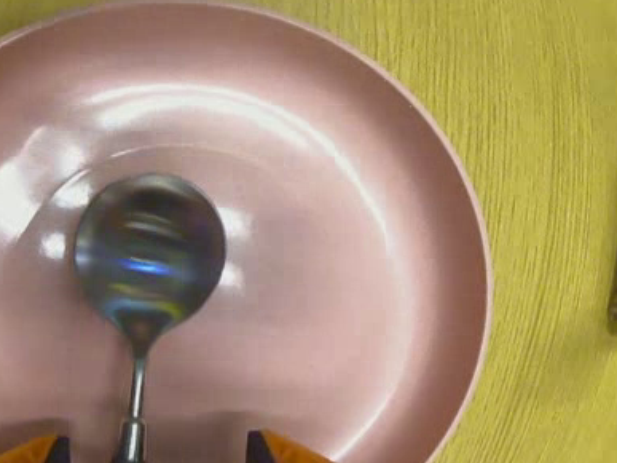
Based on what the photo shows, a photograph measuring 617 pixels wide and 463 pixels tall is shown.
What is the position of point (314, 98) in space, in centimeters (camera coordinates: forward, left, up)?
(16.8, -0.4, 5.0)

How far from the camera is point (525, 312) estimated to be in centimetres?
23.2

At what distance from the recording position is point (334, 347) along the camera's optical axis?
6.98 inches

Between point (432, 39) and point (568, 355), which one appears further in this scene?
point (568, 355)

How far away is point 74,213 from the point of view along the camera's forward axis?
0.144 meters

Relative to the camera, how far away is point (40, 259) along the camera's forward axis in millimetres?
140

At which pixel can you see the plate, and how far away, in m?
(348, 283), 0.179 m

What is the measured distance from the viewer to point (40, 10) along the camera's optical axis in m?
0.151

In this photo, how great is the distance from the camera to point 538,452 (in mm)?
246

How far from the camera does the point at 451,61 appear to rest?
0.218m

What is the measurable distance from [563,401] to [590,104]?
182mm

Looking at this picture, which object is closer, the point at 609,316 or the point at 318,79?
the point at 318,79

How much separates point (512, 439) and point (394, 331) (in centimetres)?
12.2

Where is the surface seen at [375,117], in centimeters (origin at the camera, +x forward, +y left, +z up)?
(17.1, -2.4, 4.3)

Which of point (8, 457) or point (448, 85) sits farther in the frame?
point (448, 85)

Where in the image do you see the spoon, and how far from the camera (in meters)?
(141,316), 0.140 meters

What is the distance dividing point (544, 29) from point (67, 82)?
0.246 m

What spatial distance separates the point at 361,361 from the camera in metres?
0.180

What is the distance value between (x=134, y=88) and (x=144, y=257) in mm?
61
